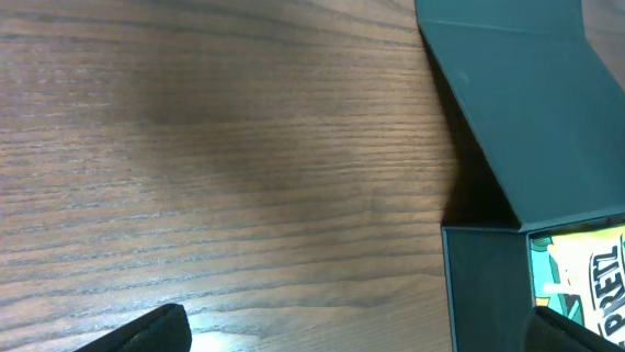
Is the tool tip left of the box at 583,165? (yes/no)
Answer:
Yes
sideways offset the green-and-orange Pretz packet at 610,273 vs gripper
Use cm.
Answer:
Right by 16.8 cm
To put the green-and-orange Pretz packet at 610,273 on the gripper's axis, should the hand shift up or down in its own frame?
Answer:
Down
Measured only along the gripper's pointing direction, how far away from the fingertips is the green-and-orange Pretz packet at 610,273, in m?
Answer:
Roughly 0.115 m
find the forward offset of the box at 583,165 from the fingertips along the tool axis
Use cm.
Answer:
Roughly 16.6 cm
